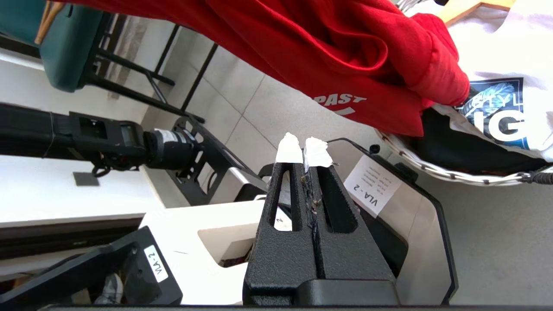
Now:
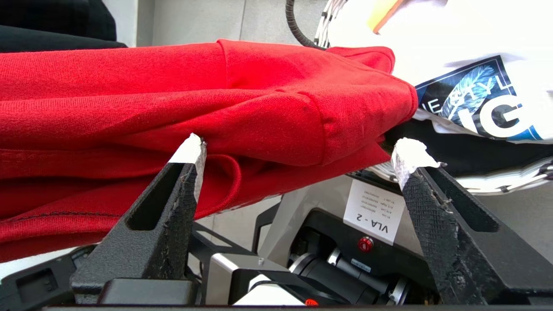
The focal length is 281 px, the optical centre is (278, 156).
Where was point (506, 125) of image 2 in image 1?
[507, 132]
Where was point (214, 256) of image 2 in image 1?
[231, 169]
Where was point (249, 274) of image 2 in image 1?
[256, 191]
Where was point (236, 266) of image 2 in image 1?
[247, 181]
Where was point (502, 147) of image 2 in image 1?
[495, 150]
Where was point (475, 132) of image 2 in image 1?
[481, 132]
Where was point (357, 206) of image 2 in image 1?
[359, 177]
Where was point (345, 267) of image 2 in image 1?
hidden
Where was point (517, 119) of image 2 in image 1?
[517, 130]
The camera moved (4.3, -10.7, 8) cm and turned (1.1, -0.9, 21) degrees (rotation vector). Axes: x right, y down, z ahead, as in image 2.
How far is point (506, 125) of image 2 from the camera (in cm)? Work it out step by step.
Match in image 1: (507, 132)
Lens distortion: small
Corrected for the turn = (507, 132) rotated by (-1.1, 0.9, -21) degrees = (490, 55)
Parallax in y = 55 - 125 = -70 px
Pixels from centre = 55 - 156 = -101 px
Depth = (focal length * move down - pixels from centre * move ahead) / parallax = (281 * (-10.7) - (-101) * 8) / (-70) = (-3006.7 - (-808)) / (-70) = -2198.7 / (-70) = 31.4 cm
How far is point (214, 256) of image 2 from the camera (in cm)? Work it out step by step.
Match in image 1: (231, 169)
Lens distortion: small
Corrected for the turn = (231, 169) rotated by (-1.1, 0.9, -21) degrees = (244, 189)
Parallax in y = 189 - 256 = -67 px
Pixels from centre = 189 - 156 = 33 px
Depth = (focal length * move down - pixels from centre * move ahead) / parallax = (281 * (-10.7) - 33 * 8) / (-67) = (-3006.7 - 264) / (-67) = -3270.7 / (-67) = 48.8 cm
